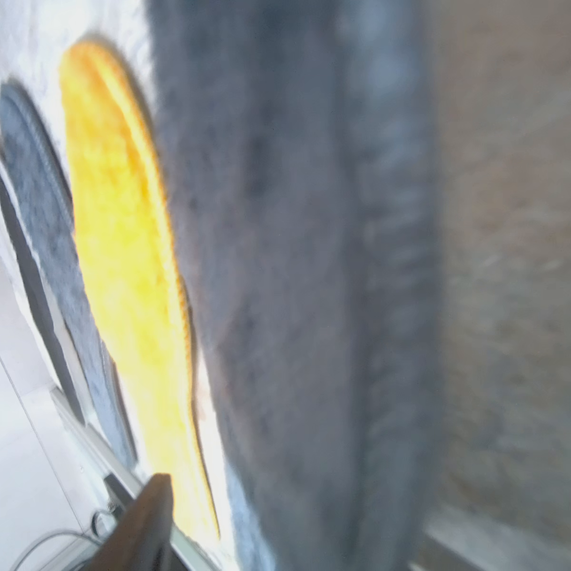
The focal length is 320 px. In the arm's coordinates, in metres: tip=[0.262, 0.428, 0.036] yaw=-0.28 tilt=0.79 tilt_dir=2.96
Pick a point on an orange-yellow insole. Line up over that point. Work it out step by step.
Orange-yellow insole: pixel (123, 236)
Going straight down, the gripper lands at: (284, 447)
Gap right in the image: about -0.071 m
Gap up in the image: about 0.051 m
Image right, in the arm's axes = (cos(yaw), sin(yaw)) = (cos(-0.28), sin(-0.28)) = (0.961, -0.276)
Image up, in the arm's axes = (-sin(yaw), cos(yaw)) = (0.276, 0.961)
Move = gap right * image right + gap up * image up = -0.071 * (0.961, -0.276) + 0.051 * (0.276, 0.961) = (-0.054, 0.069) m
Target = tip + move = (0.262, 0.428) + (-0.054, 0.069) = (0.208, 0.497) m
Length of the move = sqrt((-0.054)^2 + 0.069^2) = 0.088 m
Lined up before the move (within 0.02 m)? 0.088 >= 0.02, so no
